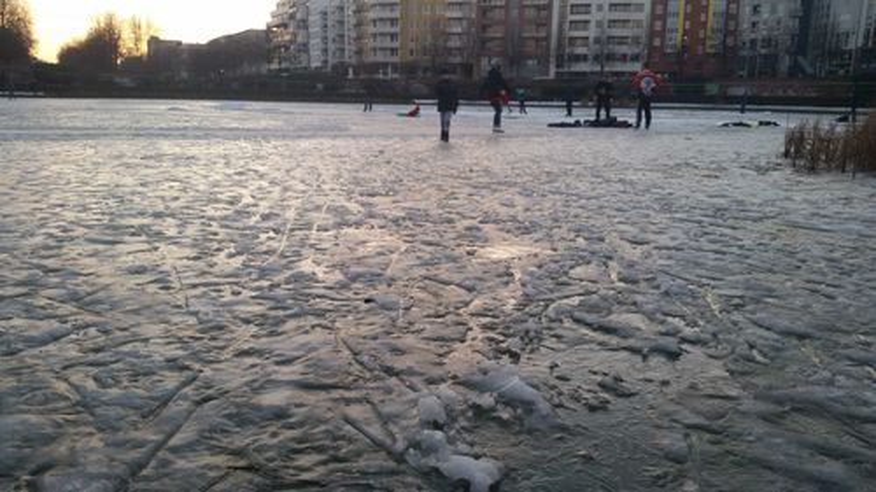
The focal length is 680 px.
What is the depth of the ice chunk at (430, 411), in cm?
257.6
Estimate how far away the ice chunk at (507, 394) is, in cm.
277.3
